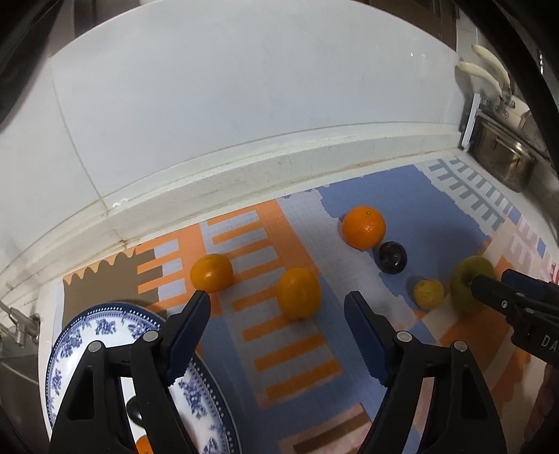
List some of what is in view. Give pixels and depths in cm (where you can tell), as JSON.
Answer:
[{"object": "dark plum", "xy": [392, 257], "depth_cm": 15.5}, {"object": "blue-and-white plate", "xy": [104, 324], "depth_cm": 13.3}, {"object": "smaller orange", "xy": [211, 272], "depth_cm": 15.5}, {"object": "small yellow fruit", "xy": [428, 293], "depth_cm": 12.9}, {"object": "oval orange", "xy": [299, 293], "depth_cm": 13.6}, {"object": "metal tap fitting", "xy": [21, 328]}]

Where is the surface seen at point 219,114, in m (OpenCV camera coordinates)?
(-0.057, -0.122, 0.184)

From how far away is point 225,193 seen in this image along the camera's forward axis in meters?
0.234

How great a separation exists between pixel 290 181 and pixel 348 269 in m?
0.133

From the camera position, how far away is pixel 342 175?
10.32 inches

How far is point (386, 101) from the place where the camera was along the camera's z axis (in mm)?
238

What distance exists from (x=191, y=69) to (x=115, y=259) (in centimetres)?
21.1

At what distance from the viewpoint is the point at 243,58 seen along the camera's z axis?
14.9 cm

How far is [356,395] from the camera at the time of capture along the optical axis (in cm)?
10.6

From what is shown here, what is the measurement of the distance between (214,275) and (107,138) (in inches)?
6.81

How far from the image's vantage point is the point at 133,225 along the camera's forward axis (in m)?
0.207

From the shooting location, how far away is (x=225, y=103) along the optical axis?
0.584ft

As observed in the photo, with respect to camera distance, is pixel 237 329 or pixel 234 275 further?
pixel 234 275

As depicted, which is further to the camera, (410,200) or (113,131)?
(410,200)

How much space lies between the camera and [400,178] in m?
0.259

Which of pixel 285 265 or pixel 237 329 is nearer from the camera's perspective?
pixel 237 329

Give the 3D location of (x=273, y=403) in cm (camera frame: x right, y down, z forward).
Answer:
(-0.2, 10.8, 10.8)

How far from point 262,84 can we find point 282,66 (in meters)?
0.030
